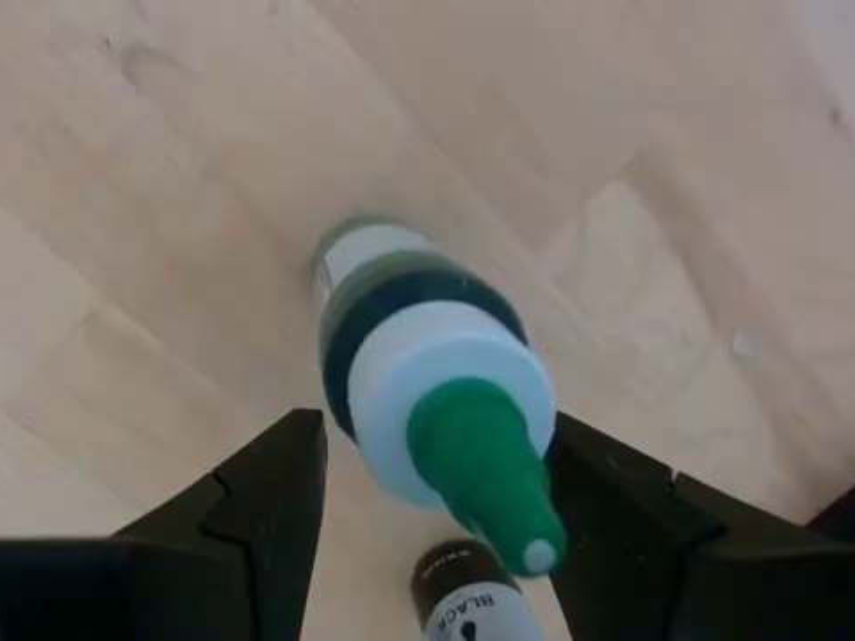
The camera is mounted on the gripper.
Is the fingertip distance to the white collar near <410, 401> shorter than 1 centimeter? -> no
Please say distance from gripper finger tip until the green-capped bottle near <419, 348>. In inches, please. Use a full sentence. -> Measured from the fingertips, the green-capped bottle near <419, 348> is 1.4 inches away.
